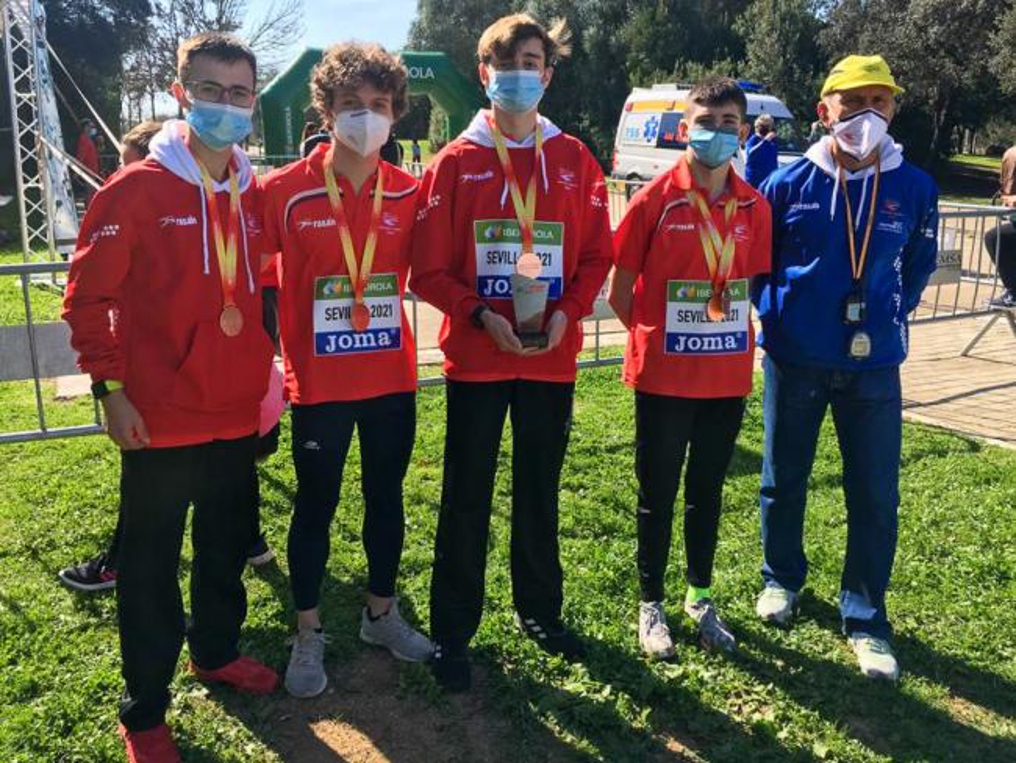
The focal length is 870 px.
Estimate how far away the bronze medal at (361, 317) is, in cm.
297.7
